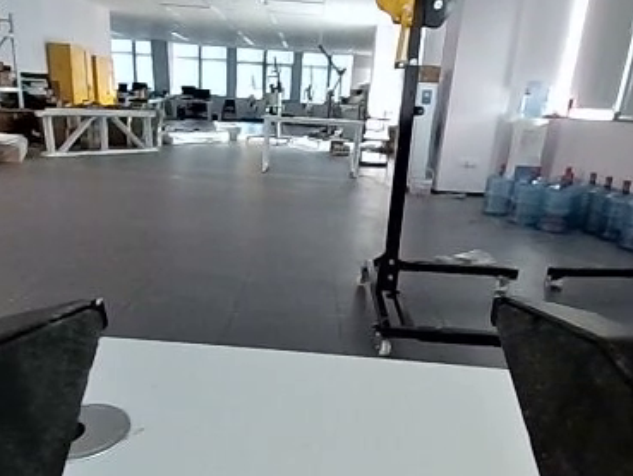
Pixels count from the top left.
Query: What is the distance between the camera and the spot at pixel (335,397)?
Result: I'd say 38.0 centimeters.
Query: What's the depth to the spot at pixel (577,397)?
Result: Maybe 7.5 centimeters.
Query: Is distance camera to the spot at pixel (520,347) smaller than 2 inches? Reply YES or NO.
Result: NO.
